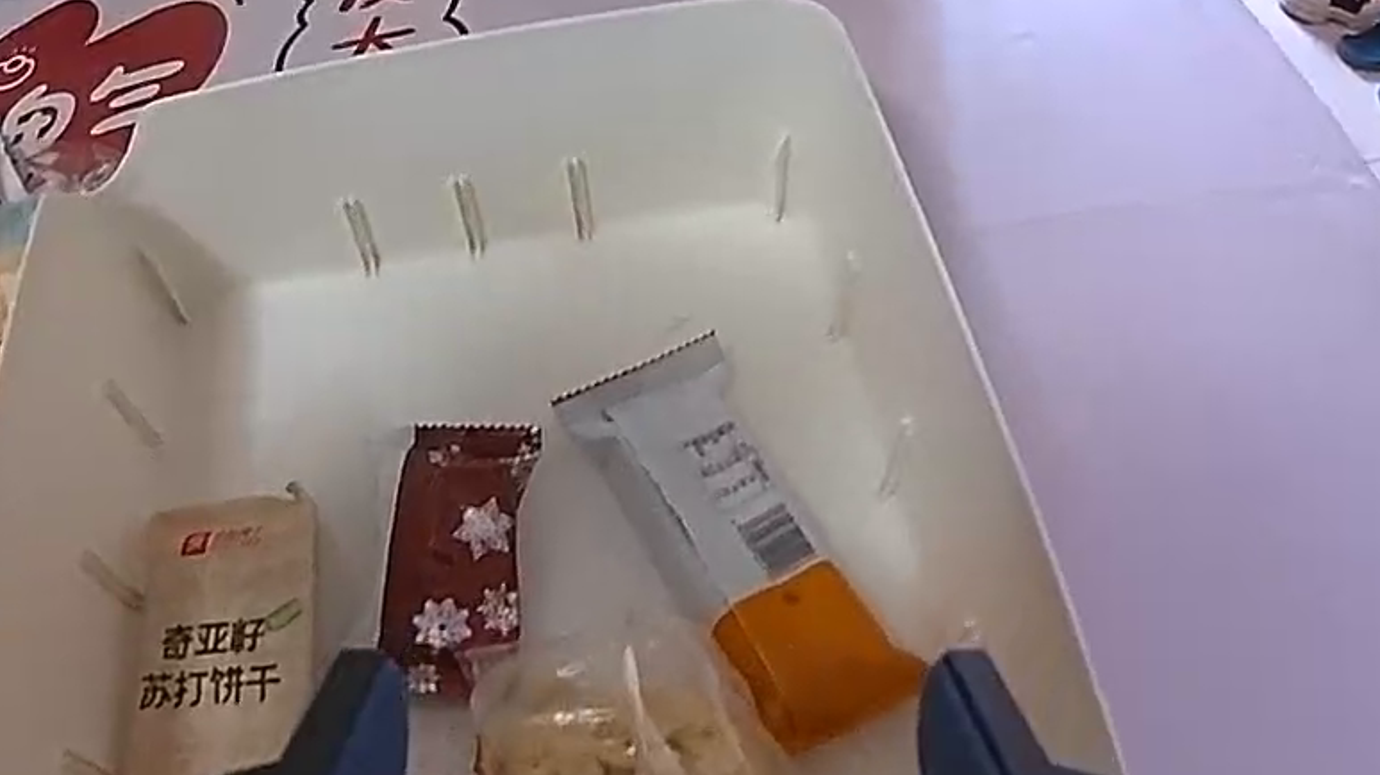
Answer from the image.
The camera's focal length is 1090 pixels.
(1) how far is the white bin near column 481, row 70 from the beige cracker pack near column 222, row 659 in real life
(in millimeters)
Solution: About 185 mm.
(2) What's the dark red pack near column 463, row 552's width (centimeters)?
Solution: About 3.5 cm.
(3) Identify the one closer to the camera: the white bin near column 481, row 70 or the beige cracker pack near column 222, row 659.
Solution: The beige cracker pack.
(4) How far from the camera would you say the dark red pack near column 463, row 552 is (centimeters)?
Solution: About 28.8 cm.
